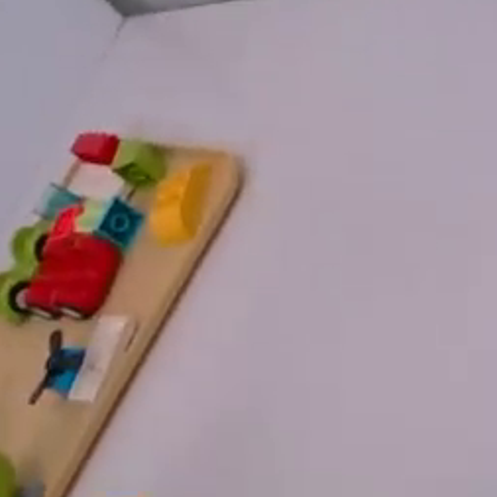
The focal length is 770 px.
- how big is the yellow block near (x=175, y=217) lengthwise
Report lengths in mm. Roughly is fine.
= 56
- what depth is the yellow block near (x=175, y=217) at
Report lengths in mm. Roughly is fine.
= 543
